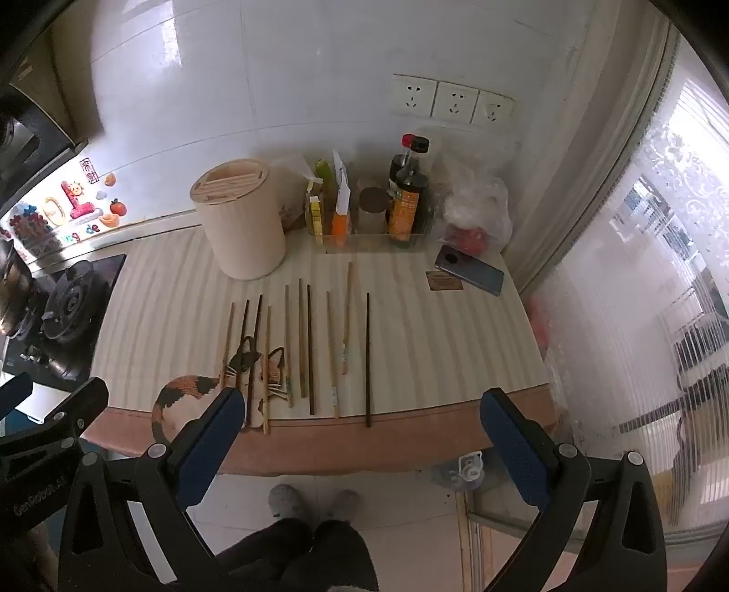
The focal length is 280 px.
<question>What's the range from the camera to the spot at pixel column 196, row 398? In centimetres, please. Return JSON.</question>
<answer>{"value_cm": 43.3}</answer>
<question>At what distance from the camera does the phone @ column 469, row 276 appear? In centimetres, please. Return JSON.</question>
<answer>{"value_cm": 61.5}</answer>
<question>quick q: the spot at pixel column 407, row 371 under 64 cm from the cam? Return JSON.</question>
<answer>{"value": true}</answer>
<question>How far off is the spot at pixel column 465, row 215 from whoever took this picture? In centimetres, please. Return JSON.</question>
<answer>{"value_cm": 55.2}</answer>
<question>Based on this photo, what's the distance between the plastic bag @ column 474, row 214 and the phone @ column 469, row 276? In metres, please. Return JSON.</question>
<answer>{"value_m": 0.142}</answer>
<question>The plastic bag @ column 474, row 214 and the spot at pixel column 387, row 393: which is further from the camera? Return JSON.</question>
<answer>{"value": "plastic bag @ column 474, row 214"}</answer>
